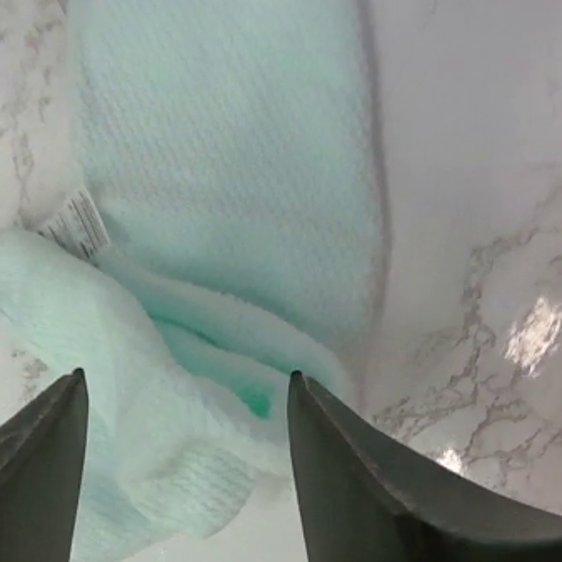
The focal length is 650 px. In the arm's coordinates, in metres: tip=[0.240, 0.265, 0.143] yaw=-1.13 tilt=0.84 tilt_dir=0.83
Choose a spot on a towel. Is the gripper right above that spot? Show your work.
Towel: at (230, 149)
Where the gripper would land: (294, 327)
Offset right in the image ≈ -0.034 m
Offset up in the image ≈ 0.070 m
Image right, in the arm's axes = (cos(yaw), sin(yaw)) = (cos(-1.13), sin(-1.13)) = (0.427, -0.904)
Image up, in the arm's axes = (-sin(yaw), cos(yaw)) = (0.904, 0.427)
Move = offset right × image right + offset up × image up = -0.034 × (0.427, -0.904) + 0.070 × (0.904, 0.427) = (0.049, 0.061) m
New position = tip + move = (0.240, 0.265) + (0.049, 0.061) = (0.289, 0.326) m
Distance to move = √(0.049² + 0.061²) = 0.078 m
Lined up (within 0.02 m)? 0.078 ≥ 0.02, so no
